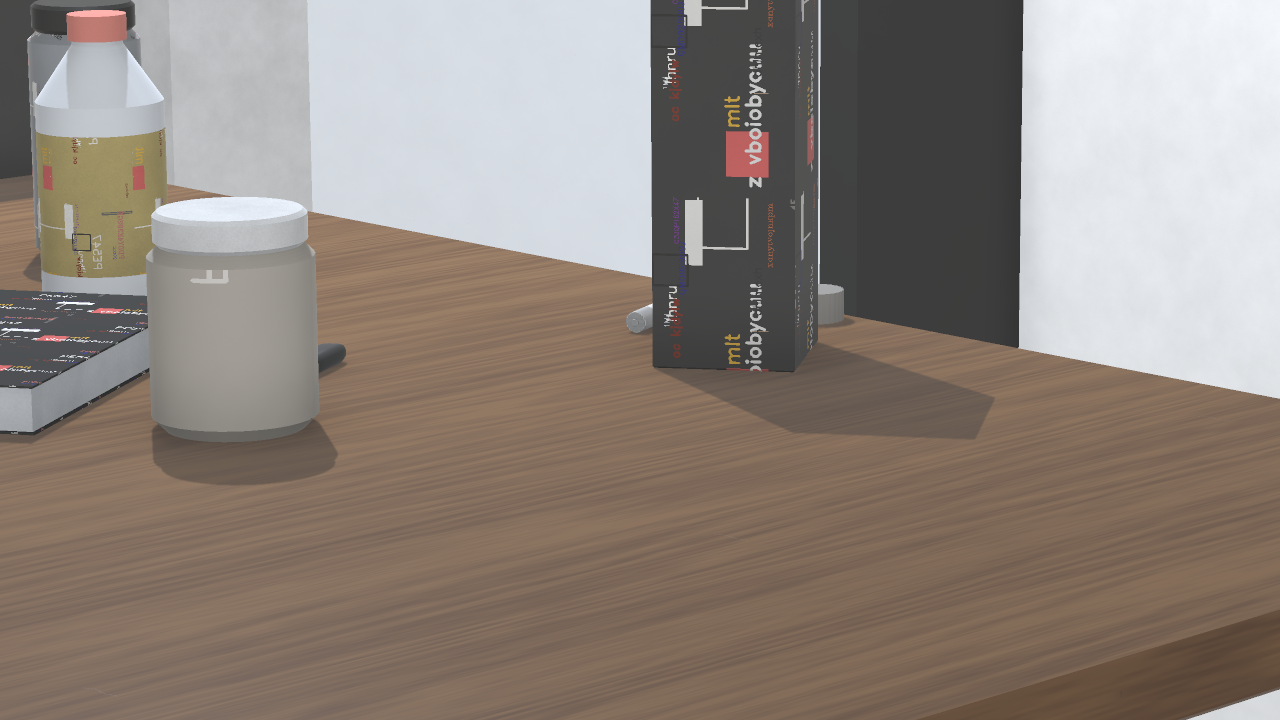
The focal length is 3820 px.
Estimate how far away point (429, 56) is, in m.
5.55
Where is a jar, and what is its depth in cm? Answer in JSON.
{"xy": [232, 319], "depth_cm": 162.1}
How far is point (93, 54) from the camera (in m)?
1.93
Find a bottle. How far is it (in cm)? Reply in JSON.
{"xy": [98, 162], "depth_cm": 192.1}
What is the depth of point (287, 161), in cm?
417.0
